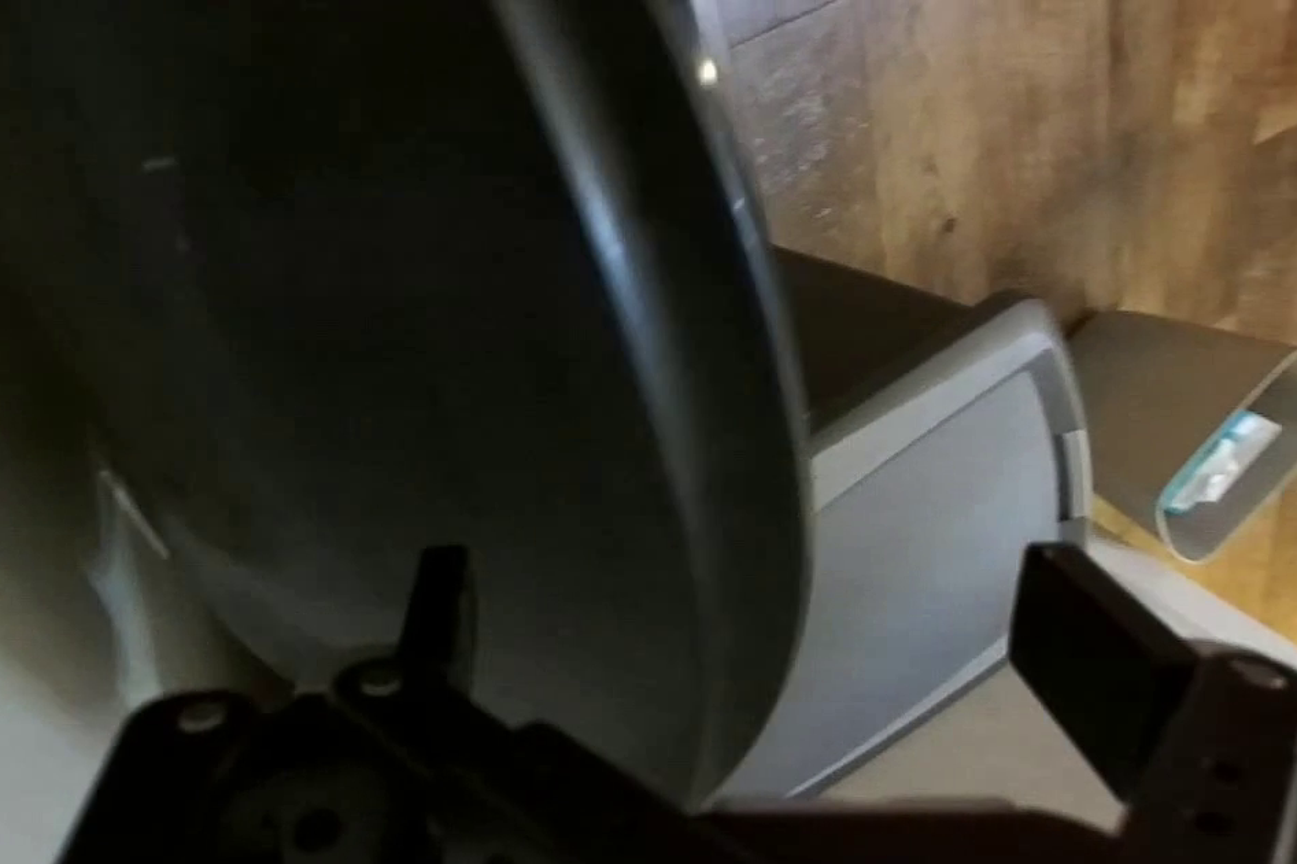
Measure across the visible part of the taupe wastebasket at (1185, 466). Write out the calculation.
Real size: about 30.8 cm
Edge pixels: (1168, 548), (1214, 329)
Size in the image = sqrt((1214 - 1168)^2 + (548 - 329)^2) = 224 px
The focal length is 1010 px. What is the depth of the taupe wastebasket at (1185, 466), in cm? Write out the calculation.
Distance from the camera = focal length * real size / size in the image = 1010 * 30.8 / 224 = 138.9 cm
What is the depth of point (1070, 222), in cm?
138.6
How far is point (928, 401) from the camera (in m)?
0.531
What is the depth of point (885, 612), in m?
0.610
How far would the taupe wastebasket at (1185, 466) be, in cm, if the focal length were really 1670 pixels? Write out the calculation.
Distance from the camera = focal length * real size / size in the image = 1670 * 30.8 / 224 = 229.6 cm
